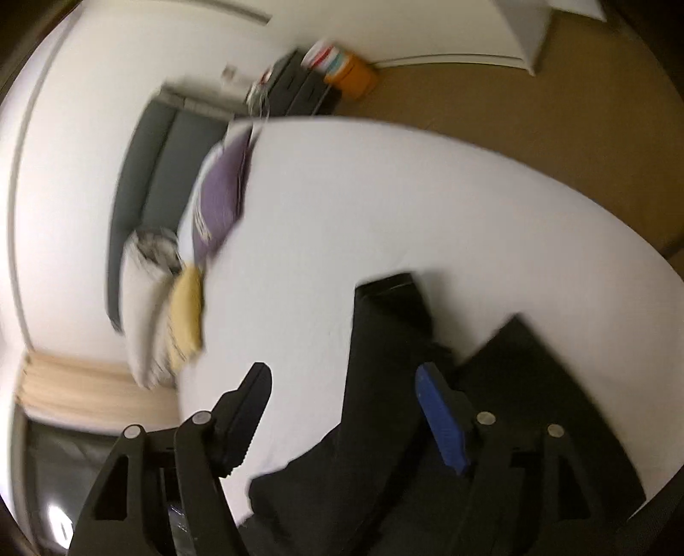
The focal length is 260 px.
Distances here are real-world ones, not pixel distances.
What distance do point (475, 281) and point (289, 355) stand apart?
281mm

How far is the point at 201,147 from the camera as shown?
1370mm

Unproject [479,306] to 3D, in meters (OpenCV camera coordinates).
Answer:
(0.104, 0.008, 0.176)

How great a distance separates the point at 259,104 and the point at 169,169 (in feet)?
2.402

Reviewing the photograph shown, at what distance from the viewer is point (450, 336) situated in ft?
0.625

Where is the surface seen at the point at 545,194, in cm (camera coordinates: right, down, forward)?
(15.1, -7.4, 13.8)

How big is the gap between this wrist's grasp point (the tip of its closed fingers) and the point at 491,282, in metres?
0.127

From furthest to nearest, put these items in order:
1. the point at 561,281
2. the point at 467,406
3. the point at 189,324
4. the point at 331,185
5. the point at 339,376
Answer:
1. the point at 189,324
2. the point at 331,185
3. the point at 339,376
4. the point at 561,281
5. the point at 467,406

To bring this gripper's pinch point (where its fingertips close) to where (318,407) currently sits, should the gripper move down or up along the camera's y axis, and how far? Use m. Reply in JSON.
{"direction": "down", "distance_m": 0.100}

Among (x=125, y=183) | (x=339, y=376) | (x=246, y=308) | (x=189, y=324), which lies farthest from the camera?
(x=125, y=183)

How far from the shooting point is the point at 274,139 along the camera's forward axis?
2.125ft

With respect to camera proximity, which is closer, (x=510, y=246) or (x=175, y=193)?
(x=510, y=246)

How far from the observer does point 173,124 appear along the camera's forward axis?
3.964 ft

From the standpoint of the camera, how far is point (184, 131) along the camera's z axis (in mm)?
1264

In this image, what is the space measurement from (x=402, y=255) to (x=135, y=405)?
2.538 metres

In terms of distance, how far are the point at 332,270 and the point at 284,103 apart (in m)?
1.496

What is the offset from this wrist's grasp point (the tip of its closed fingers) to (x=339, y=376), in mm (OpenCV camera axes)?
(0, 52, 155)

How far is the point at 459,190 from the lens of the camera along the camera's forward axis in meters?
0.199

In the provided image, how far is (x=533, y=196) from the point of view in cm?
14.6

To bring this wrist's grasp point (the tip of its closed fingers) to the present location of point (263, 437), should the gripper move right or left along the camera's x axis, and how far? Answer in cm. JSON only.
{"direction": "left", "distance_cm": 13.4}

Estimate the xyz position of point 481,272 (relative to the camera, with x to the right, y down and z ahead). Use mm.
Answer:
(107, -18, 178)

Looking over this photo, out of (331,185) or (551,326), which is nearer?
(551,326)

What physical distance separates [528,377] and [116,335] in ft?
8.645

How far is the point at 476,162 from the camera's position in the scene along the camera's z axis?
0.612 feet

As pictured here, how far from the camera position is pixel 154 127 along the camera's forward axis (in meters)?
1.152

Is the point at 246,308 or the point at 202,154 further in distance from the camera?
the point at 202,154

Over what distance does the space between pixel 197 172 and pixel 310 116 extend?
32.30 inches
